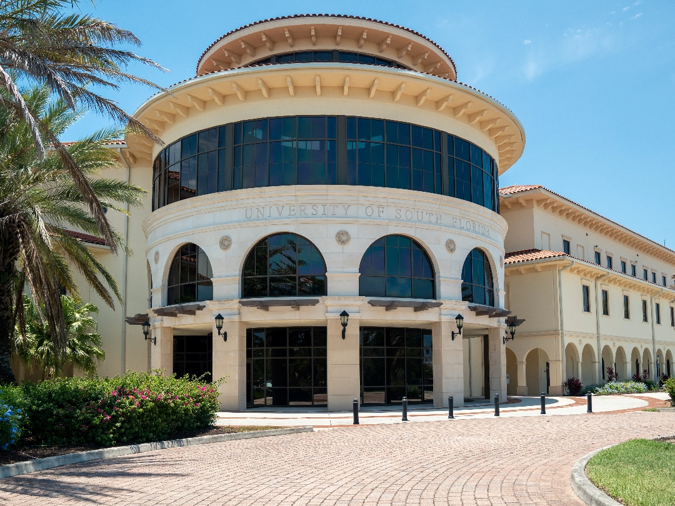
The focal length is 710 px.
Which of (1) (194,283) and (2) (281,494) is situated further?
(1) (194,283)

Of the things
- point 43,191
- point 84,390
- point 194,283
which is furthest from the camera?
point 194,283

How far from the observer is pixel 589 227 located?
43.9 meters

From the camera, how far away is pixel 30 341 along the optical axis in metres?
26.6

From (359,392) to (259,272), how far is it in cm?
566

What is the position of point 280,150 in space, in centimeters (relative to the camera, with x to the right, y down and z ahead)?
(-206, -375, 2607)

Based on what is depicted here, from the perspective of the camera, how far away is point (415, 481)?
1012cm

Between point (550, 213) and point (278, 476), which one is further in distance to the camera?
point (550, 213)

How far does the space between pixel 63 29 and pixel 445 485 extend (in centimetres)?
1194

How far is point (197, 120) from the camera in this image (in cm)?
2808

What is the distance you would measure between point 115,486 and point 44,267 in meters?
8.24

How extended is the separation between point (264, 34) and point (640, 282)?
28.9 metres

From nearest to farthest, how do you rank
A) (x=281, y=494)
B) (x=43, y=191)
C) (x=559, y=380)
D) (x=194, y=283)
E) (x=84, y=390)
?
1. (x=281, y=494)
2. (x=84, y=390)
3. (x=43, y=191)
4. (x=194, y=283)
5. (x=559, y=380)

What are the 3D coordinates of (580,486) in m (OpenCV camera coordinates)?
(3.12, 3.00, 8.88)

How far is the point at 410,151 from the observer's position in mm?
26784

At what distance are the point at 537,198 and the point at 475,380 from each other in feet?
35.6

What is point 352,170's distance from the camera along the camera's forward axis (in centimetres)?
2581

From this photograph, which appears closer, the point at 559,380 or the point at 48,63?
the point at 48,63

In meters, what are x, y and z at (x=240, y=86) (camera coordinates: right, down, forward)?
(-3.59, -6.22, 26.62)

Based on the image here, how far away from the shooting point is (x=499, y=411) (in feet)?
75.8

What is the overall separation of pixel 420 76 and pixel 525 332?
1645cm

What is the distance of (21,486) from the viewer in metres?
10.4

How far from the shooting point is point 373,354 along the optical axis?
88.7 feet
